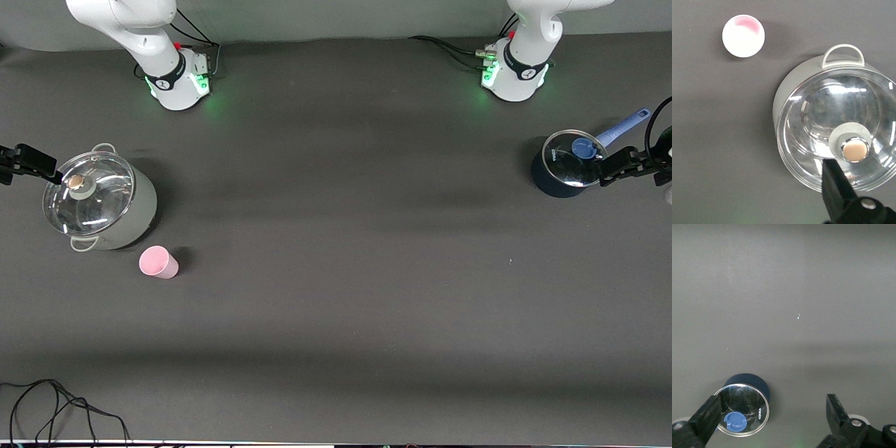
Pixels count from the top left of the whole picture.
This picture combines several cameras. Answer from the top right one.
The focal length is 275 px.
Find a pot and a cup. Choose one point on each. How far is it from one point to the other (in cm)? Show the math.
Pot: pixel (844, 131), depth ≈ 43.4 cm
Cup: pixel (743, 35), depth ≈ 53.7 cm
Difference in the image plane ≈ 23.3 cm
Depth difference = 53.7 - 43.4 = 10.3 cm
Straight-line distance = sqrt(difference in the image plane^2 + depth difference^2) = sqrt(23.3^2 + 10.3^2) = 25.5 cm
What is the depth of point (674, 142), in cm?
63.5
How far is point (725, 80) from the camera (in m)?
0.599
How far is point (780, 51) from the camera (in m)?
0.581
